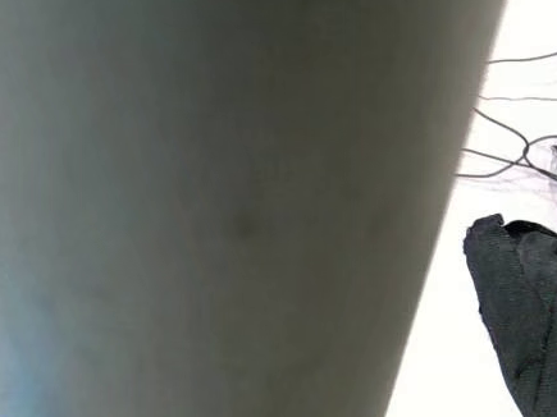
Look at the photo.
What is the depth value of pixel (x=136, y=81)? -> 4.7 cm.
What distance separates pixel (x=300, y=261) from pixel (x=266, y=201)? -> Around 0.8 cm, point to point.
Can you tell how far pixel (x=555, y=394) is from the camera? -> Maybe 7.4 cm.
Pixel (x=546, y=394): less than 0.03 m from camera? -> no
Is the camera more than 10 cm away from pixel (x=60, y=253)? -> no
